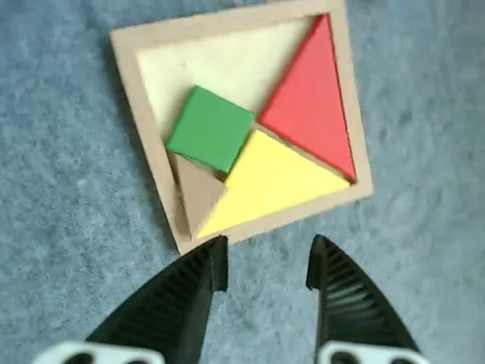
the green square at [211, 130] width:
3.4 cm
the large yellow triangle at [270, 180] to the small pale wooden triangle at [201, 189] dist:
3.8 cm
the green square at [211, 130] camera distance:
17.2 cm
